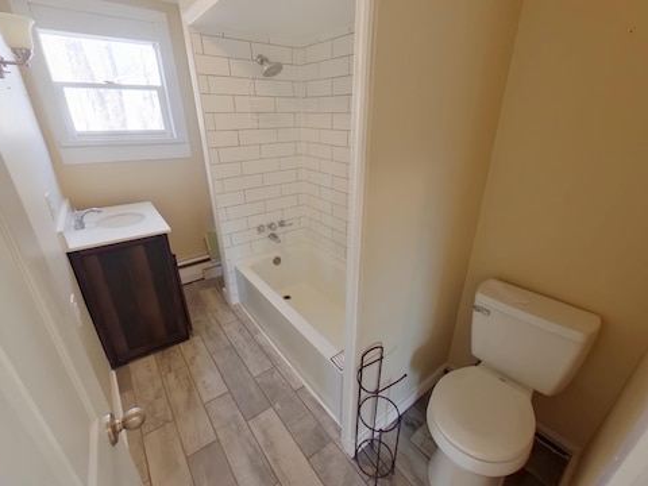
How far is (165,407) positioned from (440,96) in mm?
2021

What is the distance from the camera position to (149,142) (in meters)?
2.43

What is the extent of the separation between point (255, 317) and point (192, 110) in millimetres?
1839

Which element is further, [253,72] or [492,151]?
[253,72]

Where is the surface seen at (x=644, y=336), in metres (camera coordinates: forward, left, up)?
(1.09, -1.18, -0.35)

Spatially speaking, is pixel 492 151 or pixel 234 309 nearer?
pixel 492 151

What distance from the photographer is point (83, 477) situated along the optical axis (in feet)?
1.57

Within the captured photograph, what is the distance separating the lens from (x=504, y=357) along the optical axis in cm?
131

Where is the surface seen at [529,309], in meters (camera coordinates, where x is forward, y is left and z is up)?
(1.21, -0.84, -0.27)

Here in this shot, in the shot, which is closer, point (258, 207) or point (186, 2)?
point (186, 2)

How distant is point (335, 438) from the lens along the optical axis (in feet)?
4.93

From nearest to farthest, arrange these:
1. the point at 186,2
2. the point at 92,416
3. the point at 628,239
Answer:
the point at 92,416
the point at 628,239
the point at 186,2

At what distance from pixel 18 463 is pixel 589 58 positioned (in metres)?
1.67

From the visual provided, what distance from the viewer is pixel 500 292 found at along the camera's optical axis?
1326mm

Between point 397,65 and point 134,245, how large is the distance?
169cm

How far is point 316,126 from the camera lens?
2263mm

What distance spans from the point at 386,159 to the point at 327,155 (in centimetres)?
135

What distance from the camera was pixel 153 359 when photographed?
1.97m

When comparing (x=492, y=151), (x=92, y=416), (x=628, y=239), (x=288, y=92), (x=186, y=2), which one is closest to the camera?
(x=92, y=416)

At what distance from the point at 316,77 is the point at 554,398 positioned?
2356 millimetres

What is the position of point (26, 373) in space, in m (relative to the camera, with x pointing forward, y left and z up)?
(0.40, 0.40, -0.18)

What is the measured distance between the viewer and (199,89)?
1907mm

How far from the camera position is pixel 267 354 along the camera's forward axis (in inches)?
79.4
